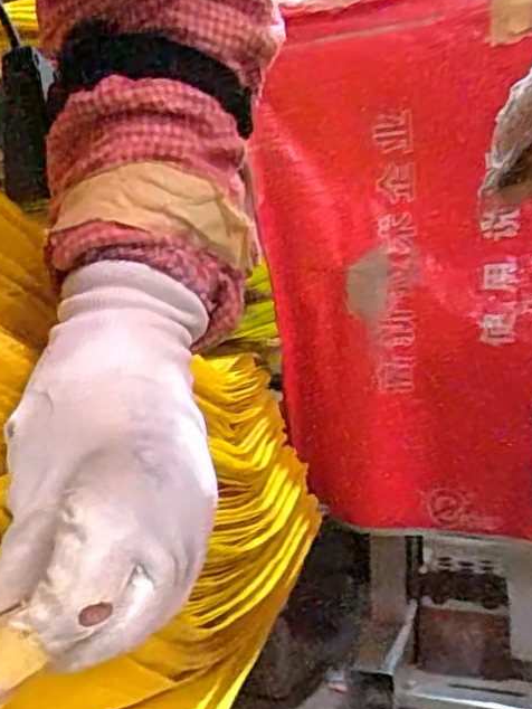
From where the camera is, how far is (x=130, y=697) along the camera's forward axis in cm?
30.5

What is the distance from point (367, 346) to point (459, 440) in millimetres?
137

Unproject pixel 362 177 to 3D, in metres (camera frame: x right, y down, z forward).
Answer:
(0.100, -0.183, 0.761)

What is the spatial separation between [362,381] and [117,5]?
1.818ft

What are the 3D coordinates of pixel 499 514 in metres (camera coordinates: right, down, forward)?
(0.217, 0.150, 0.686)

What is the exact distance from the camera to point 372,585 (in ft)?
2.86

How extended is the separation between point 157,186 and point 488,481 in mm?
535

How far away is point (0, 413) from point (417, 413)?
563 mm

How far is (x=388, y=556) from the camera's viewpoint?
2.841 ft

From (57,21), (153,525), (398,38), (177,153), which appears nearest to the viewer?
(153,525)

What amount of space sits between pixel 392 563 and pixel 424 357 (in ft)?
0.90

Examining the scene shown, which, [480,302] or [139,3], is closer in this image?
[139,3]

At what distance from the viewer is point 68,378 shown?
0.768ft

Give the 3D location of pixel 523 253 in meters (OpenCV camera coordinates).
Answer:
(0.241, -0.094, 0.694)

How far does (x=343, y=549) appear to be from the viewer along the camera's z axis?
36.32 inches

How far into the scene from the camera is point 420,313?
762 mm

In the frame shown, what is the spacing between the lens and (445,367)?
74.2cm

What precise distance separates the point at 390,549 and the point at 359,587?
7.0 centimetres

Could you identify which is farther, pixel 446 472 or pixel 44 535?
pixel 446 472

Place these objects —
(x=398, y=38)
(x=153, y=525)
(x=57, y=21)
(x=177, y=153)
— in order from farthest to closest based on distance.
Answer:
(x=398, y=38)
(x=57, y=21)
(x=177, y=153)
(x=153, y=525)

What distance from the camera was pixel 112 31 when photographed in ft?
0.96

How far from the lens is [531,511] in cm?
63.7
